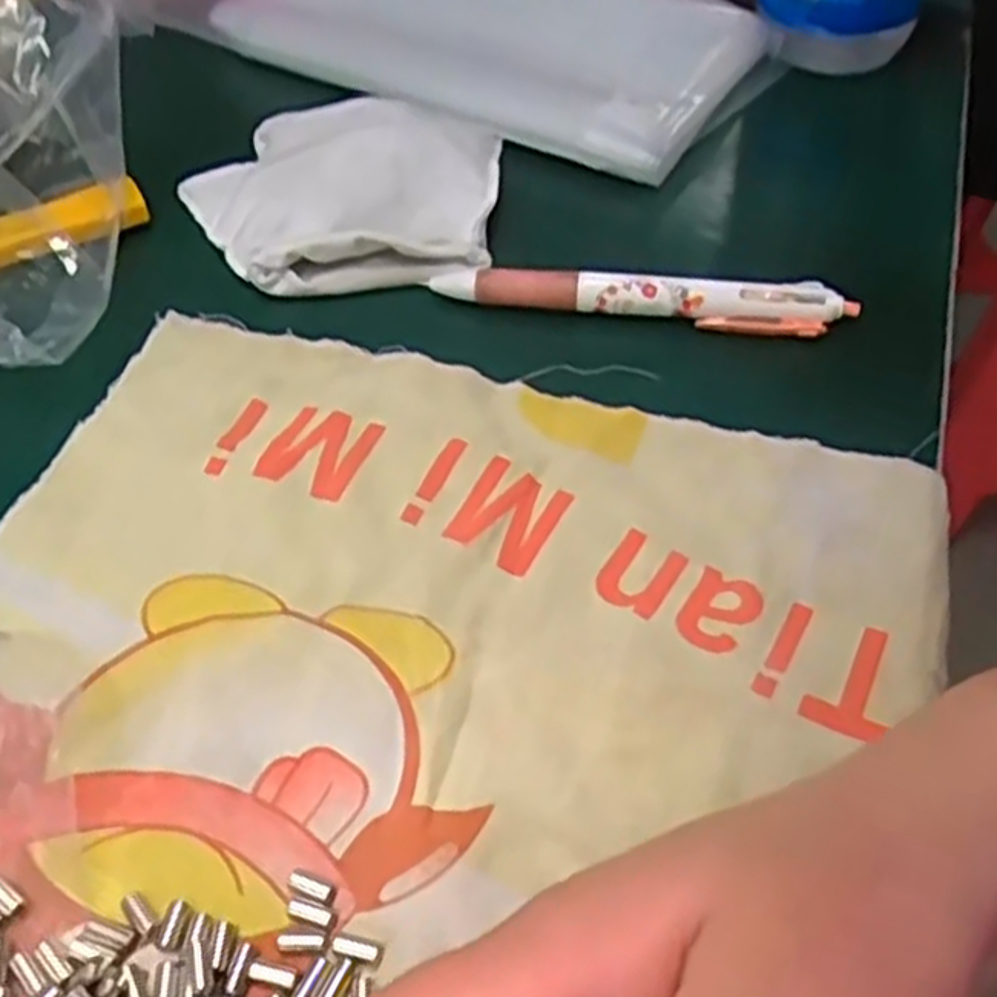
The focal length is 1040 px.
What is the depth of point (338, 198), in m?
0.375
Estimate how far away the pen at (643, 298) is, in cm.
35.3
